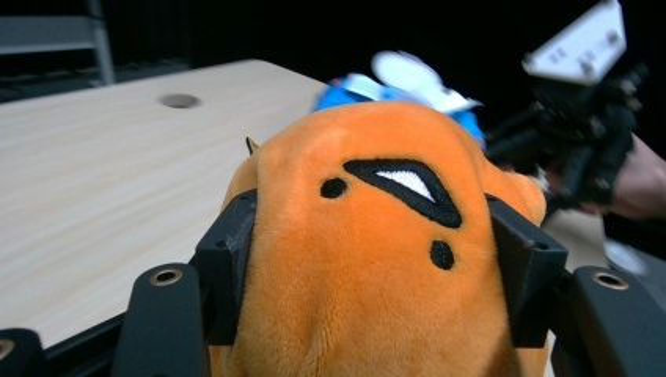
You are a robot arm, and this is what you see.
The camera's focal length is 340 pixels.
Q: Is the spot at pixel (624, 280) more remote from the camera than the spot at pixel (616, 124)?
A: nope
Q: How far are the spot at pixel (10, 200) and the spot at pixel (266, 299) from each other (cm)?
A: 29.7 centimetres
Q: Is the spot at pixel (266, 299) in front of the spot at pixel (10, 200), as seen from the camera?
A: yep
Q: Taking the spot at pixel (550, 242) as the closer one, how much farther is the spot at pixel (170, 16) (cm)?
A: 184.4 centimetres
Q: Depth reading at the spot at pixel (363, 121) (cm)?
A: 9.0 centimetres
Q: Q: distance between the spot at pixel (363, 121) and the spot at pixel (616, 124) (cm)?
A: 27.0 centimetres
